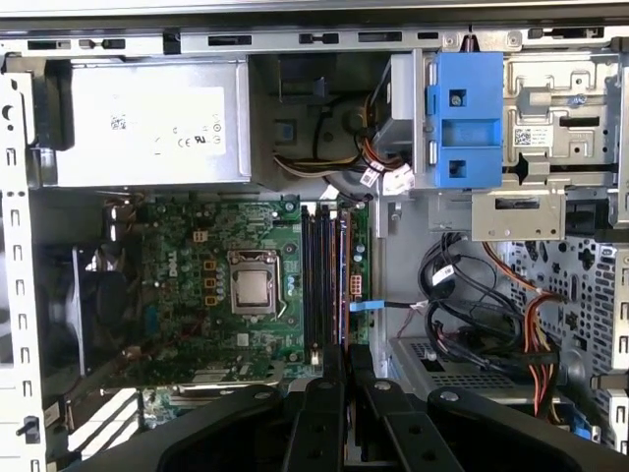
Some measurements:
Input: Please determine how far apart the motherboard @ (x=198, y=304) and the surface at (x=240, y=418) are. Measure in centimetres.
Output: ~32.9 cm.
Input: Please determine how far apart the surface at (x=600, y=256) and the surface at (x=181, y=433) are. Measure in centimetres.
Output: ~29.9 cm.
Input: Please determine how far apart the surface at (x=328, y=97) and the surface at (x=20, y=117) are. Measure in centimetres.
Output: ~26.2 cm.
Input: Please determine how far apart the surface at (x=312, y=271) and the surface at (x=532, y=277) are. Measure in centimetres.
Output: ~21.1 cm.
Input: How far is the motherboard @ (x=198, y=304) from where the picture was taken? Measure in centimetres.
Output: ~40.7 cm.
